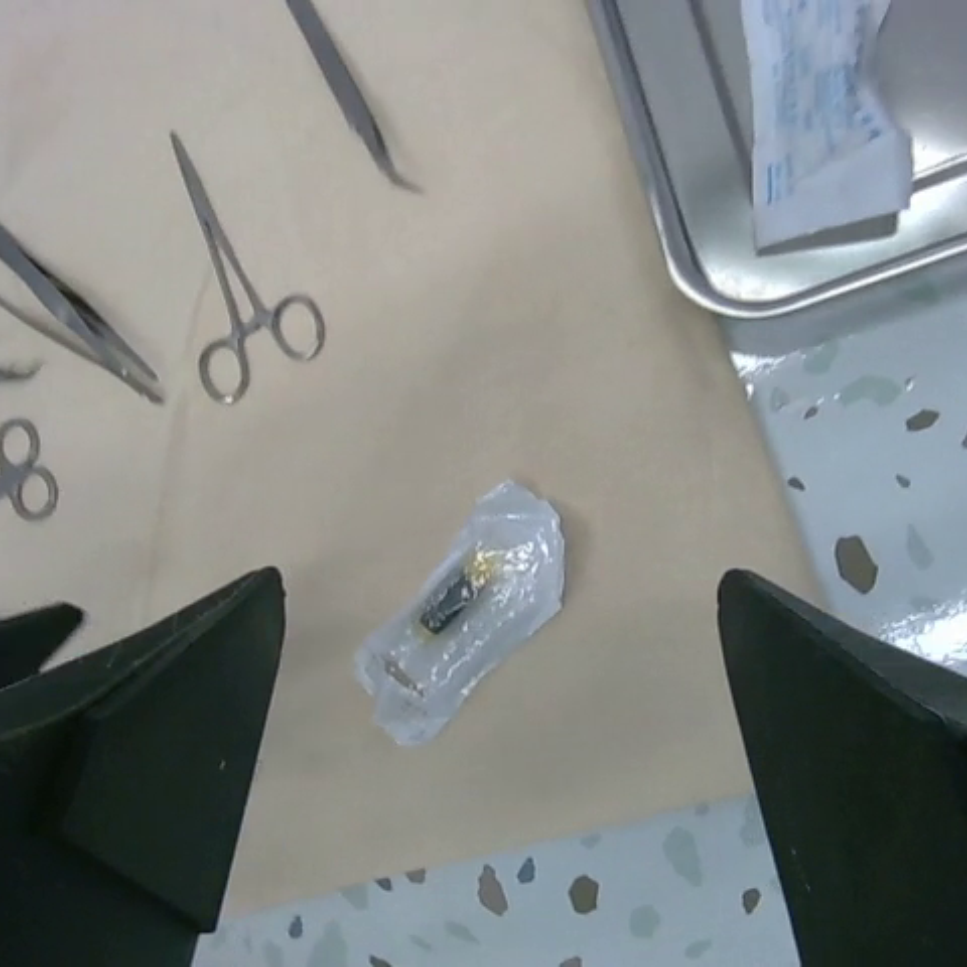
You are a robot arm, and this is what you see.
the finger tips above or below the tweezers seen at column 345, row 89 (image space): below
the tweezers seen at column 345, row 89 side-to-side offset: left: 6.6 centimetres
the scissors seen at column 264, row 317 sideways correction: left: 10.4 centimetres
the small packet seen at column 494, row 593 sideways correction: left: 0.4 centimetres
